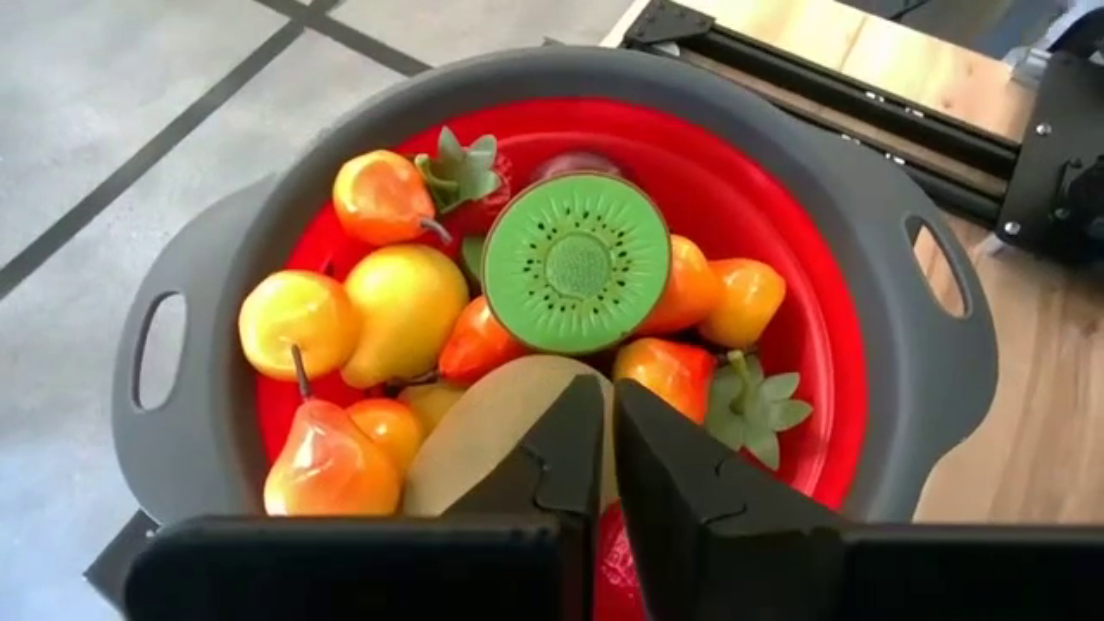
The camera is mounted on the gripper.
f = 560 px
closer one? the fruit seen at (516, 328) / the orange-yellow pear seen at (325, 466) The orange-yellow pear
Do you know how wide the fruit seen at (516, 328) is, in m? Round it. 0.05 m
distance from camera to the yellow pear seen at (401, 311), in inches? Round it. 7 in
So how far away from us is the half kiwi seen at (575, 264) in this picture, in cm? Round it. 15 cm
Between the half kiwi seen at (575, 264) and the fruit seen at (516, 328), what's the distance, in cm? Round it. 2 cm
